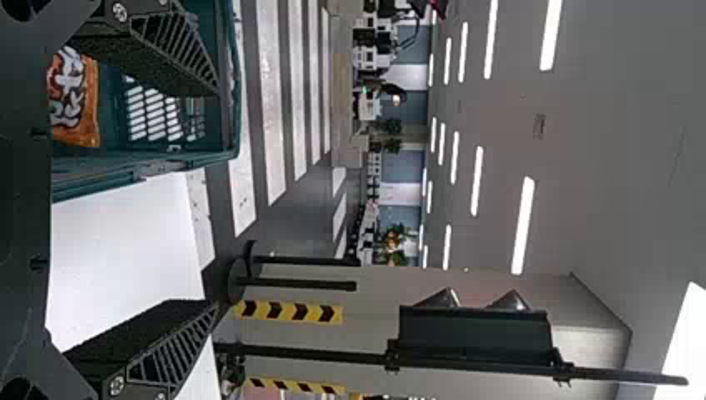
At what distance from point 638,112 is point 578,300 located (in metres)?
1.381

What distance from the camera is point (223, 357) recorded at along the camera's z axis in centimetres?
241.3

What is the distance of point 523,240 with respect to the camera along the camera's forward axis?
164.17 inches

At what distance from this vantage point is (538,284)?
9.573 feet

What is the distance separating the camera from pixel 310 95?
4.823 metres

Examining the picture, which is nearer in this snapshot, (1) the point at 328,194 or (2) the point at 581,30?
(2) the point at 581,30

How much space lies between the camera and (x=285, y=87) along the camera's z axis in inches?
145.07

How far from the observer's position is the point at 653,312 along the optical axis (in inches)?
84.52

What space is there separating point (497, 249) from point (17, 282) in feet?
18.070

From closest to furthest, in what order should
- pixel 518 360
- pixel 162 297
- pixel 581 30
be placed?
pixel 162 297, pixel 518 360, pixel 581 30

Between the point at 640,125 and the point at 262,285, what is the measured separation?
8.933 feet

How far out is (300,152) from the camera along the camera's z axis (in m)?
4.397

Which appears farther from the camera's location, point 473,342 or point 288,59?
point 288,59

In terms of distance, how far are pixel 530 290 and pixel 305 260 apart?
1.790 m

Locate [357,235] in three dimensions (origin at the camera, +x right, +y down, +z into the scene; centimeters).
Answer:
(10.9, 102.7, 991.5)

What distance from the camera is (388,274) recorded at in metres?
3.114

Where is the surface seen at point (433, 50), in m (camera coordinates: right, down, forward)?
(2.733, -5.009, 12.216)

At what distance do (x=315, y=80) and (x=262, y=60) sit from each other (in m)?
2.151

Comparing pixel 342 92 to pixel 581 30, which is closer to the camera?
pixel 581 30

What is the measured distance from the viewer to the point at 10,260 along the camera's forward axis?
0.109 meters

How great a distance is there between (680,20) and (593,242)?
5.054 ft

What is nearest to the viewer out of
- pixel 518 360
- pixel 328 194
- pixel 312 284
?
pixel 518 360

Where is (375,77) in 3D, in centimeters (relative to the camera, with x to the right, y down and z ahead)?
(60.0, -325.5, 971.6)
